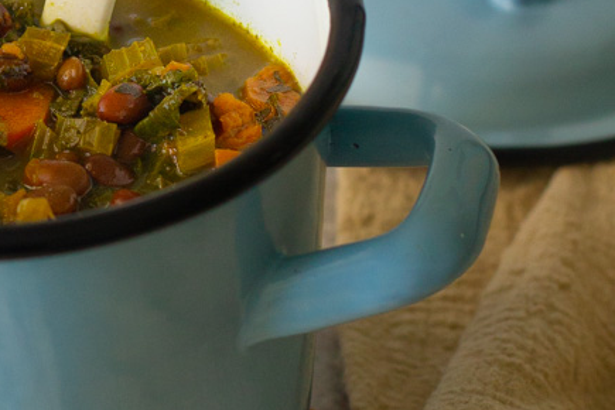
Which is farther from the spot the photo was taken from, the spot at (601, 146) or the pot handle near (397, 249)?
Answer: The spot at (601, 146)
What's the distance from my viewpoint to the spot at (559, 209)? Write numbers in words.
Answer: Sixty-one centimetres
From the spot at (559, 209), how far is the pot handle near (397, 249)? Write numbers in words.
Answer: Seventeen centimetres
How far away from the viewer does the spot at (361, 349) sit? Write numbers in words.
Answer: Fifty-eight centimetres
